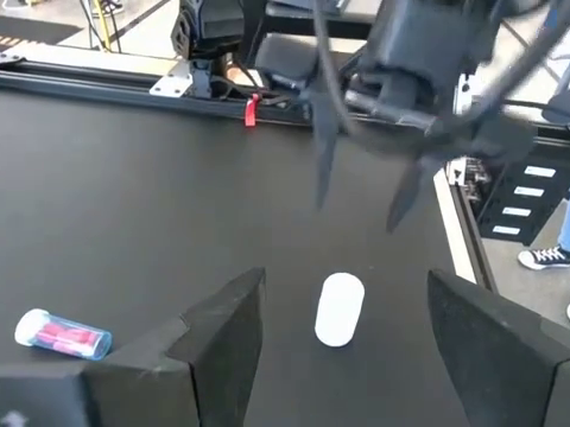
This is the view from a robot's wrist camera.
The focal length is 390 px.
> If a flashlight at the white cap located at (33, 320) were aimed straight at the white bottle located at (340, 304), which way across the photo would its beam point, left or right?
a. right
b. left
a
> Which object has less sideways clearance from the picture's right border, the white cap located at (33, 320) or the white bottle located at (340, 304)?
a. the white bottle
b. the white cap
a
